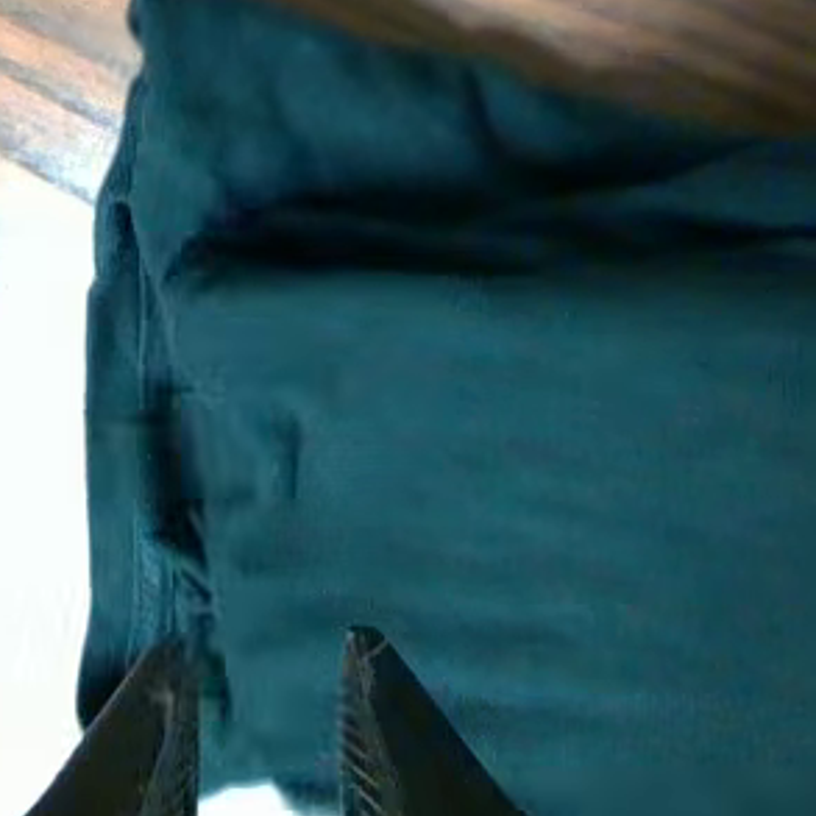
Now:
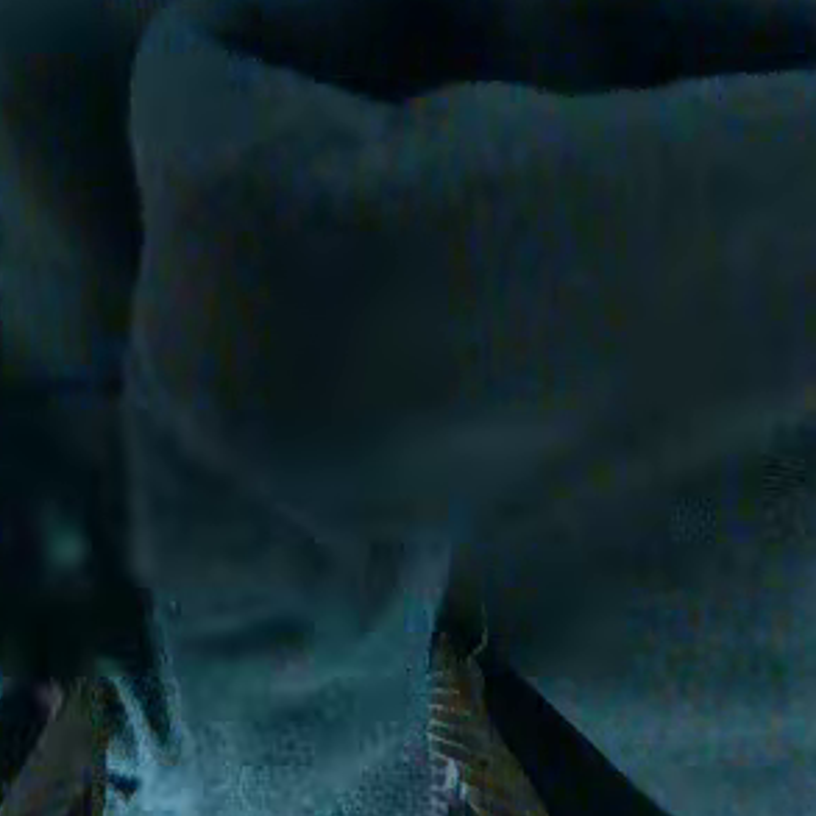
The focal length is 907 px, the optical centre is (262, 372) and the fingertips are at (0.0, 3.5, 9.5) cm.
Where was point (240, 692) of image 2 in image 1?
[230, 534]
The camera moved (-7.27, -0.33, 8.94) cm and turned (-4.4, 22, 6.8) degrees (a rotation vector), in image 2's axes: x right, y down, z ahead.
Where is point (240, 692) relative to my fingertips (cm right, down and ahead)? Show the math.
In image 1: (230, 534)
Lens distortion: small
Without the rotation = (230, 534) rotated by (4.4, -22, -6.8) degrees = (-121, 498)
Disparity in x = -121 - 240 = -361 px
Pixels from centre = -121 - 262 = -383 px
Depth = (focal length * move right - pixels from centre * move ahead) / disparity = (907 * (-7.27) - (-383) * 8.94) / (-361) = (-6593.89 - (-3424.02)) / (-361) = -3169.87 / (-361) = 8.8 cm
Right of the camera = (x - centre x) * depth / focal length = (240 - 262) * 8.8 / 907 = -0.2 cm
Down from the camera = (y - centre y) * depth / focal length = (692 - 372) * 8.8 / 907 = 3.1 cm
Offset = (right, down, depth) - fingertips = (-0.2, 3.1, 8.8) - (0.0, 3.5, 9.5) = (-0.2, -0.4, -0.7) cm
Between the fingers? yes
